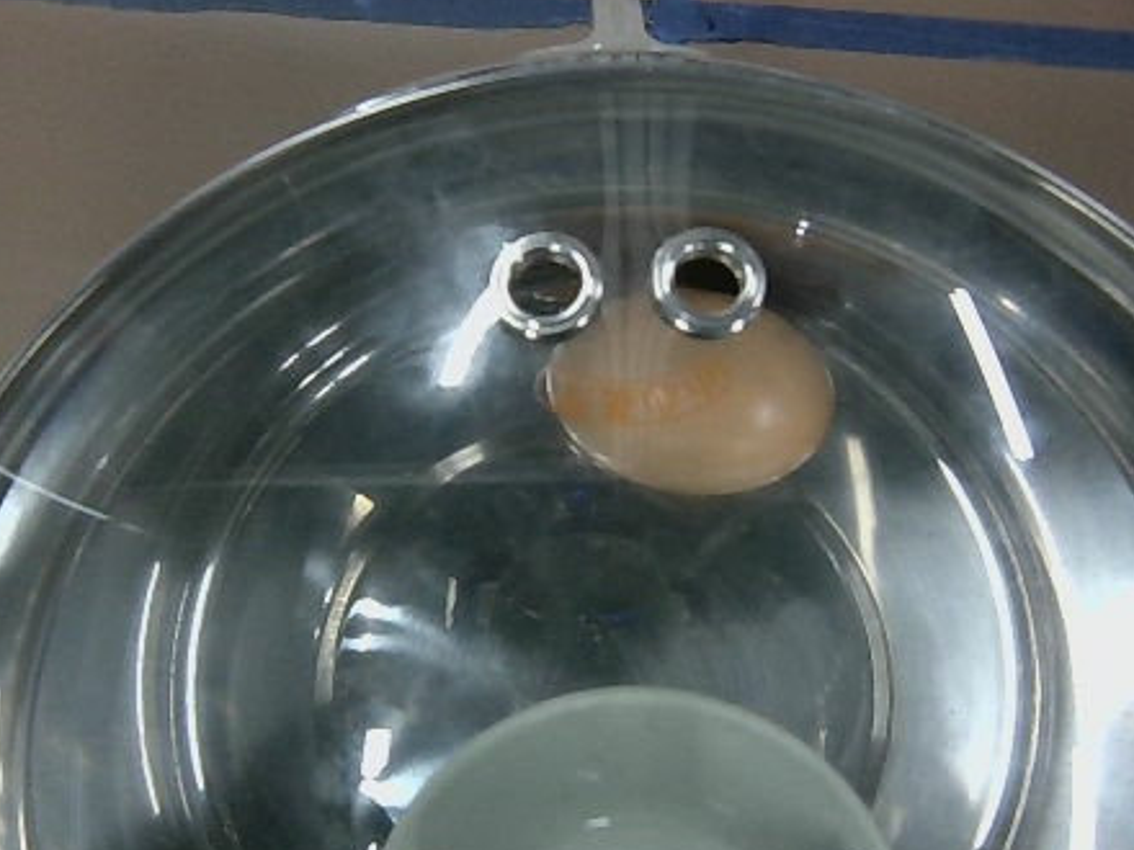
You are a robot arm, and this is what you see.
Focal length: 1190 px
At what distance from the camera does the egg at column 686, row 415 appear? Reply in plain English.
=> Depth: 0.234 m.
What length does the egg at column 686, row 415 have? Reply in plain English.
=> I'd put the egg at column 686, row 415 at 0.057 m.
